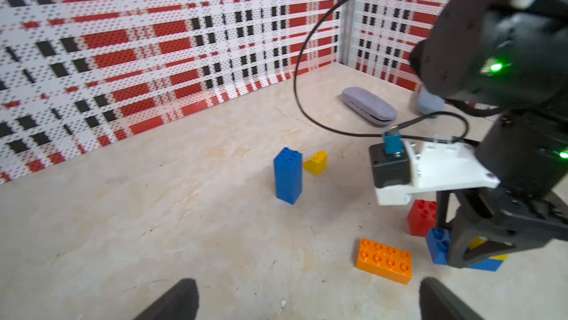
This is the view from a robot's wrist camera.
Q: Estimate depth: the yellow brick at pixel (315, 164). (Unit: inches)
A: roughly 15.9 inches
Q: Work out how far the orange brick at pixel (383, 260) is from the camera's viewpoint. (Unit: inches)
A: roughly 11.2 inches
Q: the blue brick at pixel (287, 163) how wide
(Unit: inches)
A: roughly 1.6 inches
